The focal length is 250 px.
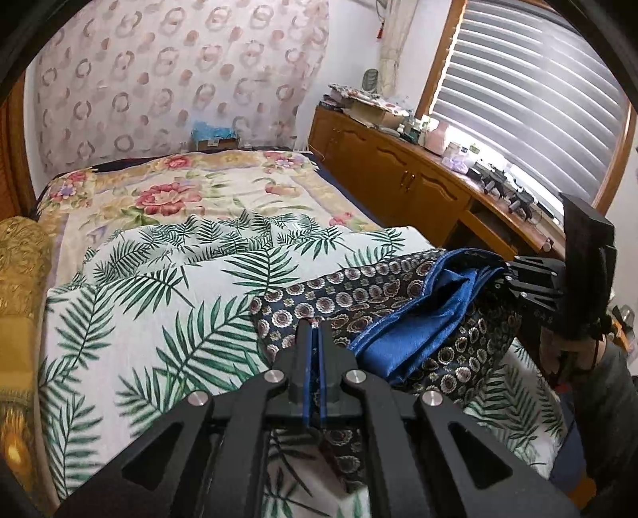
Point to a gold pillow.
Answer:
(20, 279)

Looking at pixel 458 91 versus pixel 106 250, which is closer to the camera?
pixel 106 250

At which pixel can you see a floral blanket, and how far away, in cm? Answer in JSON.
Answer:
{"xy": [179, 191], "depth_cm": 81.0}

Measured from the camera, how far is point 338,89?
154.6 cm

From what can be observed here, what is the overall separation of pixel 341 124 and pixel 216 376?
192.1cm

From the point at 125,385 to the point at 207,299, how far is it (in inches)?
4.53

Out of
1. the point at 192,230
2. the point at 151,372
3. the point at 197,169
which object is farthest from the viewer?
the point at 197,169

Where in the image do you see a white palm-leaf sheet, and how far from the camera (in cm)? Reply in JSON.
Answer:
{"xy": [159, 318], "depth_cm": 18.4}

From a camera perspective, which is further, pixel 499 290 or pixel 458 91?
pixel 458 91

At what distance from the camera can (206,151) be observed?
1.067 metres

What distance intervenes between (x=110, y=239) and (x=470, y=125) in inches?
80.21

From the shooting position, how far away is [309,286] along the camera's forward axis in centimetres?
22.2

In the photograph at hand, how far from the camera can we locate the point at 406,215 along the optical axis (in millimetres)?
1394

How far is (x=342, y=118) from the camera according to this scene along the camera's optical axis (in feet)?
5.369

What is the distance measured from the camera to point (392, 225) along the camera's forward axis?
1.511 m

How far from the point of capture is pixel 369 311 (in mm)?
212

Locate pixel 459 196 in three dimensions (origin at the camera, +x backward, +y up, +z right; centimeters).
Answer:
(-107.3, 35.1, 73.7)

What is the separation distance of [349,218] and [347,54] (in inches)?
69.76

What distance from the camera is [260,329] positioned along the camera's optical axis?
198 millimetres

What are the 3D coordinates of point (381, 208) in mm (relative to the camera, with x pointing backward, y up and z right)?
(-1545, 369, 428)
